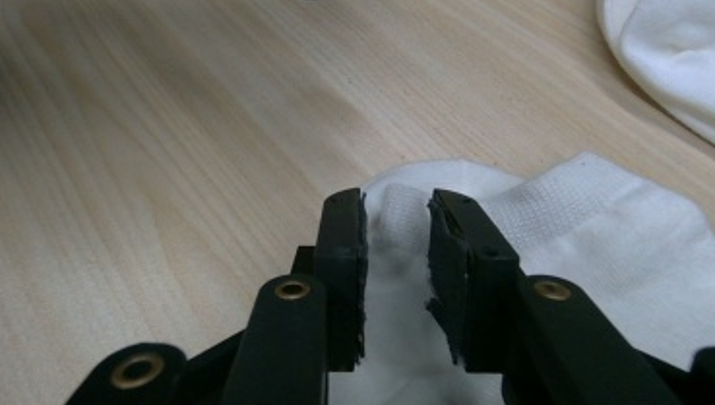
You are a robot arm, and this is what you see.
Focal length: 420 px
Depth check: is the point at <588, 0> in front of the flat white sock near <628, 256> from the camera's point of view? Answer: no
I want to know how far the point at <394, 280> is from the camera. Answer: It's roughly 0.093 metres from the lens.
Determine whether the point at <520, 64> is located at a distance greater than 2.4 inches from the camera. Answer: yes
